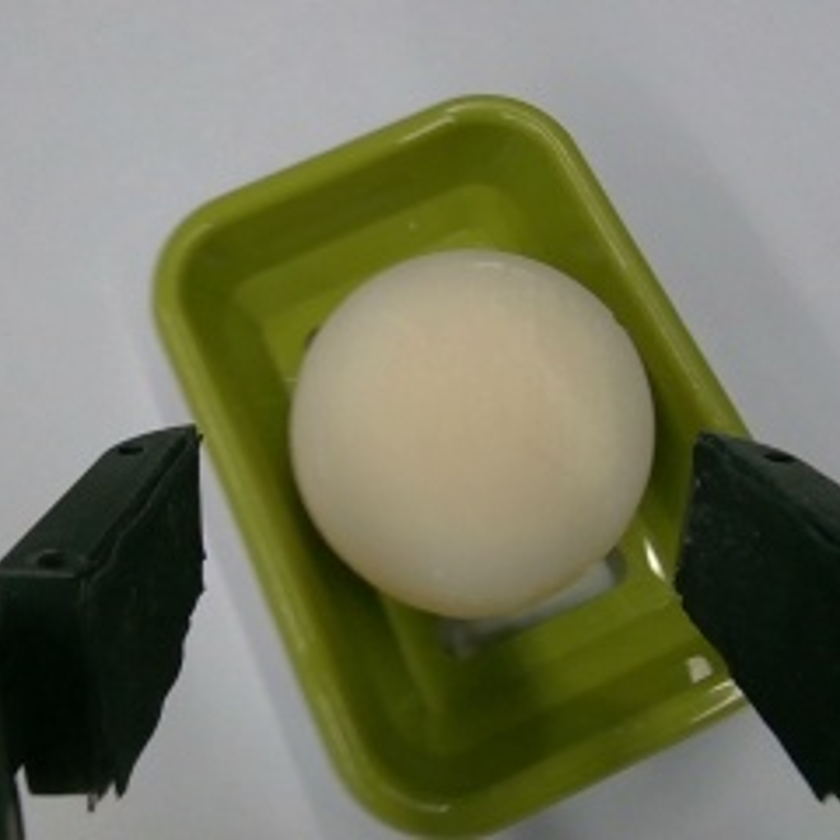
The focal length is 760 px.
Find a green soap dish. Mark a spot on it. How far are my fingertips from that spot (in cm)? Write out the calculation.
Where the fingertips would meet: at (426, 463), depth ≈ 11.2 cm
Green soap dish: at (467, 736), depth ≈ 14.8 cm
Forward = object depth − fingertip depth = 14.8 − 11.2 = 3.6 cm
Right of the fingertips ≈ 1.1 cm
Down from the fingertips ≈ 5.5 cm
Distance = √(forward² + right² + down²) = √(3.6² + 1.1² + 5.5²) = 6.7 cm
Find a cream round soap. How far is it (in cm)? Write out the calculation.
Position in the image: (474, 428)
Edge pixels: (343, 303), (598, 558)
Size in the image = √((598 − 343)² + (558 − 303)²) = 361 px
True size ≈ 6.4 cm
Depth = focal length × true size ÷ size in the image = 760 × 6.4 ÷ 361 = 13.5 cm
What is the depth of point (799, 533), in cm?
7.5
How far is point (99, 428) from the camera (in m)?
0.184
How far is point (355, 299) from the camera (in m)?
0.143
